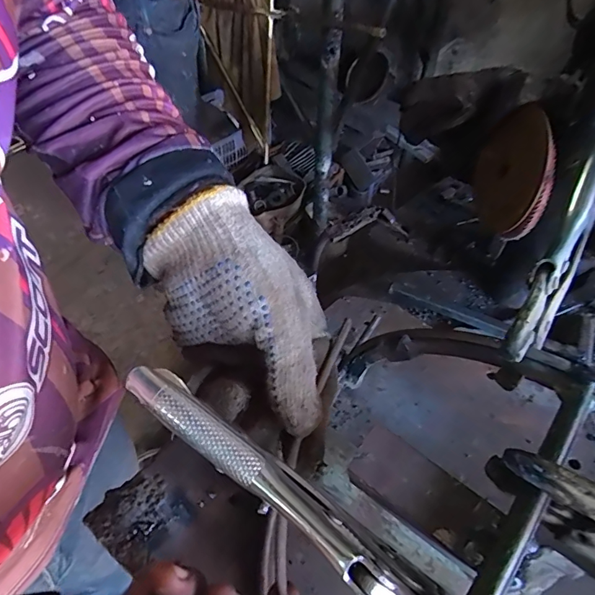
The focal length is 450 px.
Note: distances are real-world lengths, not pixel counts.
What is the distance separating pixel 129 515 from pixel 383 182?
5.416 ft

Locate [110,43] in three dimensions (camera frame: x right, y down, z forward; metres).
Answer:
(-0.118, -0.160, 0.281)

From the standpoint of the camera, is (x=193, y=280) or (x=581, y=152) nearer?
(x=193, y=280)

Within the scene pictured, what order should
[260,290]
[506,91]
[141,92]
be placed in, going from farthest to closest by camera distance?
1. [506,91]
2. [141,92]
3. [260,290]

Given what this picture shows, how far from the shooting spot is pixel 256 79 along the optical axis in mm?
1095

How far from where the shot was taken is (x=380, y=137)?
1745 millimetres

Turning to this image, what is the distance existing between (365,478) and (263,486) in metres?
0.050

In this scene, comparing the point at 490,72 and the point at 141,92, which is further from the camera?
the point at 490,72

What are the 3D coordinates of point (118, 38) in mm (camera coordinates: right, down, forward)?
(-115, -167, 288)

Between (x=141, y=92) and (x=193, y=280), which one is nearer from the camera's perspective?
(x=193, y=280)

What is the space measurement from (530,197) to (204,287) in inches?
10.90

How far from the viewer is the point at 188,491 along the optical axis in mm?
281

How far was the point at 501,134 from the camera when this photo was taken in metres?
0.379

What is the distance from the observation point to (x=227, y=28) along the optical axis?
1091 mm

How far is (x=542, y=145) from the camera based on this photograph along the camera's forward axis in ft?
1.085

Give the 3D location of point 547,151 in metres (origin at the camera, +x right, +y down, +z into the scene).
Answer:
(0.183, -0.107, 0.326)

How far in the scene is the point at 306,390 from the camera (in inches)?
8.84

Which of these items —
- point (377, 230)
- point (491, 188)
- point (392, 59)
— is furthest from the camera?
point (392, 59)

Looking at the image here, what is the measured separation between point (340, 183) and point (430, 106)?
1359mm

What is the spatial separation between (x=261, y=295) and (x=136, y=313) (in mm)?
1262

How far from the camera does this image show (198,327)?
0.844 ft

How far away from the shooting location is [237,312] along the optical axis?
226 mm
